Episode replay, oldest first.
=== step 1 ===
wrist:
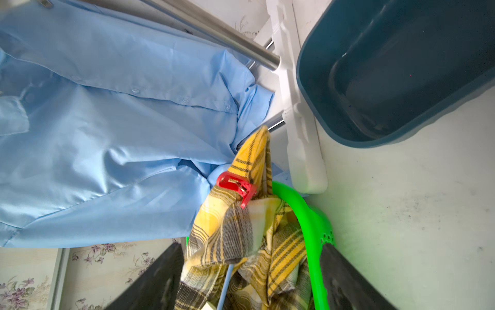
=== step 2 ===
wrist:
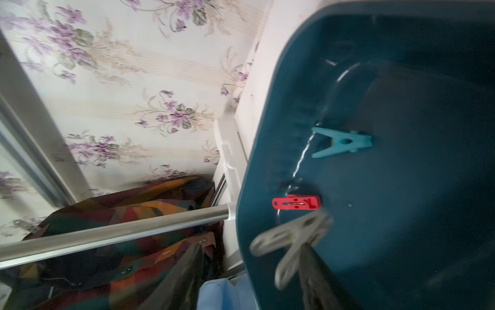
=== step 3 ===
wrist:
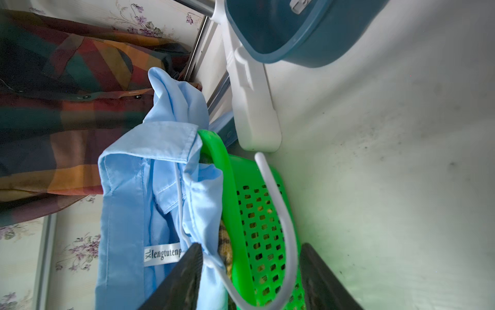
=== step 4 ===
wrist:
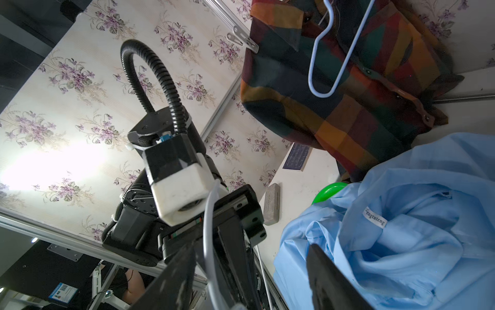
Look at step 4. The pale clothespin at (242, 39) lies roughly 0.292 meters from the fingertips.
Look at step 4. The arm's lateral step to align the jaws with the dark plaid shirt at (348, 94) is 0.201 meters to the right.
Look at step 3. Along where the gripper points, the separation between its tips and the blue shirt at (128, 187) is 0.119 meters.
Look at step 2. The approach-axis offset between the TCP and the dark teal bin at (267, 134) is 0.115 meters.
